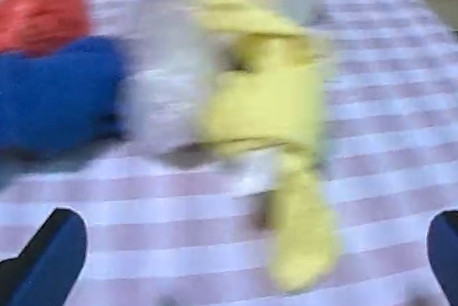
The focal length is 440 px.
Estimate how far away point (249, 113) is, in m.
0.191
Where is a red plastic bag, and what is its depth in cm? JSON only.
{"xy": [39, 20], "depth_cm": 25.2}
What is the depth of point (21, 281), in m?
0.078
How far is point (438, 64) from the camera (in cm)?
30.4
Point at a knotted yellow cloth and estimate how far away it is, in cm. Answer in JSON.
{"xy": [267, 105], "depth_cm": 19.3}
